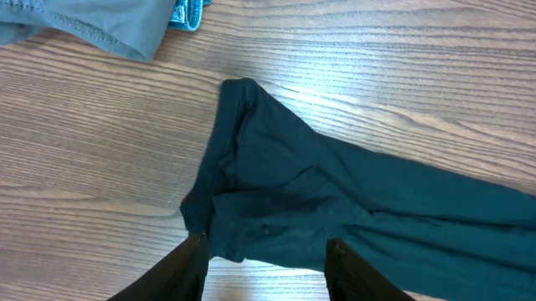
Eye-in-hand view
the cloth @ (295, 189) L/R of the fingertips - Right
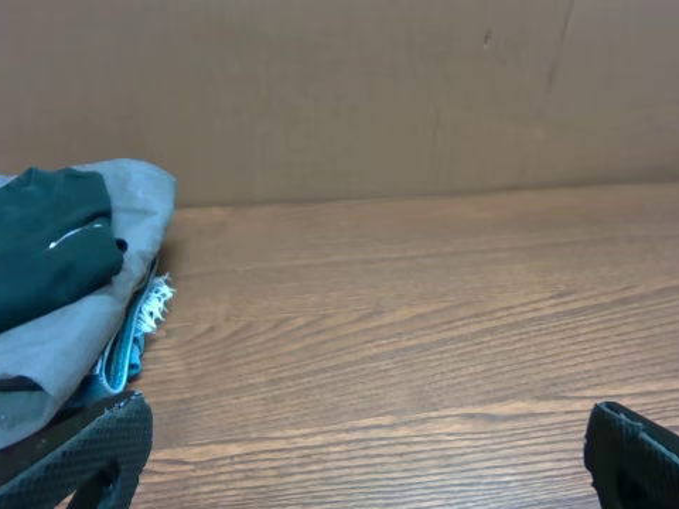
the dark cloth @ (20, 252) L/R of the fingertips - Left
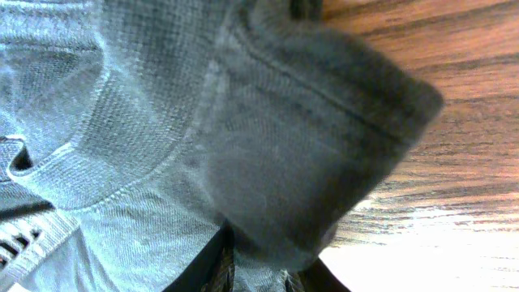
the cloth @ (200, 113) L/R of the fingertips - Left
